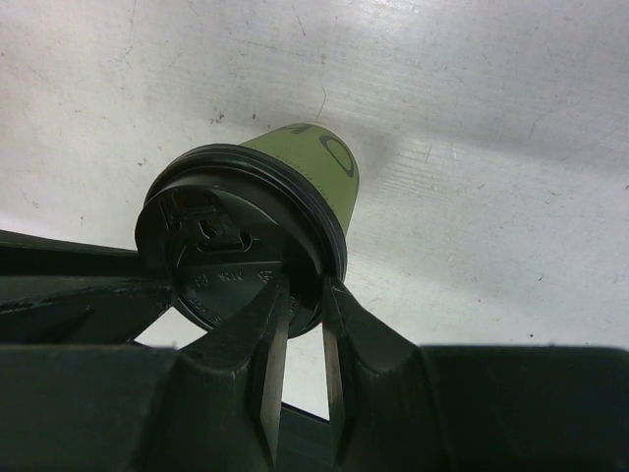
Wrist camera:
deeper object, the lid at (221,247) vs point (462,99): point (462,99)
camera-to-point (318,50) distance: 21.5 cm
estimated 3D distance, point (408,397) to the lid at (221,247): 12.2 cm
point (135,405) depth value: 3.1 cm
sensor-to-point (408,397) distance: 3.8 cm
